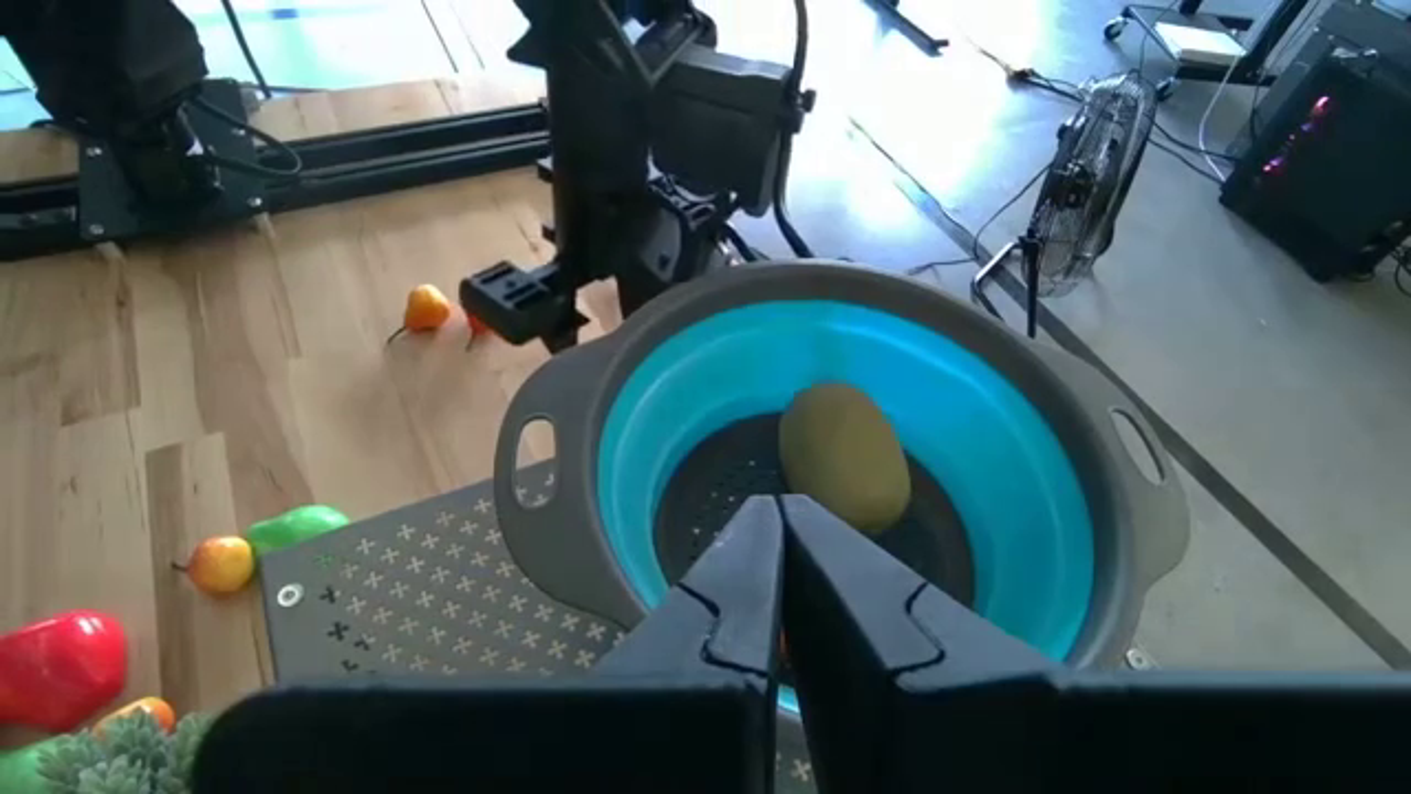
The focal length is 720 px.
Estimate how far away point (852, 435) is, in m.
0.29
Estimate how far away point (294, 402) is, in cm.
49.0
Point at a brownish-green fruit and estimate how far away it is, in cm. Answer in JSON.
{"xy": [841, 448], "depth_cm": 29.1}
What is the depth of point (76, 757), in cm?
24.9
